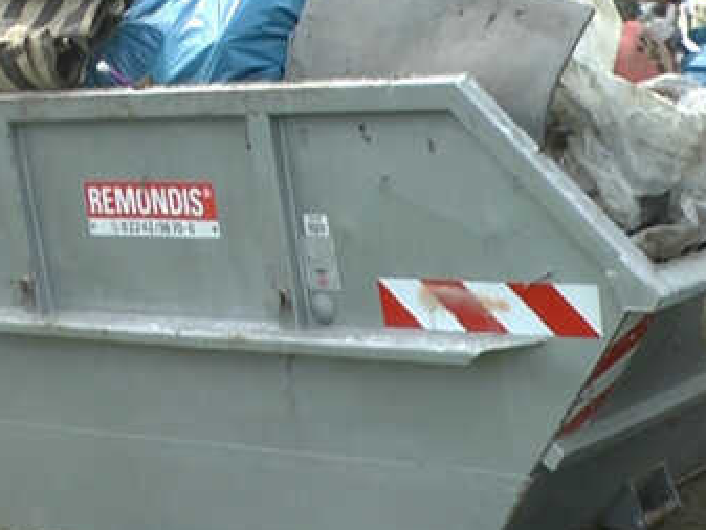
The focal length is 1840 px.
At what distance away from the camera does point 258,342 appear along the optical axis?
5.64 metres

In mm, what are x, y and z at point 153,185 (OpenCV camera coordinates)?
(-612, -246, 5818)

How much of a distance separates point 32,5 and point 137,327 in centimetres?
114

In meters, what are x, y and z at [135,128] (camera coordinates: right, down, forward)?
(-0.67, -0.42, 5.79)

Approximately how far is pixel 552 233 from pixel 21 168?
6.58 feet

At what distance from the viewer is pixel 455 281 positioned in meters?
5.19

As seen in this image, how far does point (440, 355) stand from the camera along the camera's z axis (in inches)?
205

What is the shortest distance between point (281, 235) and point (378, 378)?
1.68 feet

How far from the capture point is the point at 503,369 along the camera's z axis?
17.0 feet

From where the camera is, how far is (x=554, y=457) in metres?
5.20

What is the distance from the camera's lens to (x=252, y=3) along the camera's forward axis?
5747 millimetres

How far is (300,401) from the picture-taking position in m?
5.72

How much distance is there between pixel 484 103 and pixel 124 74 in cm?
153

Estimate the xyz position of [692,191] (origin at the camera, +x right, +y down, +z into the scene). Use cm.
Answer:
(101, -22, 544)

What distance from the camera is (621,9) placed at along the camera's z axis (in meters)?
6.50

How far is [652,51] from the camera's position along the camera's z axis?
6.15 metres

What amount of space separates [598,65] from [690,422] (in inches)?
58.4

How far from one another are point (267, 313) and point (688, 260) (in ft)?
4.28
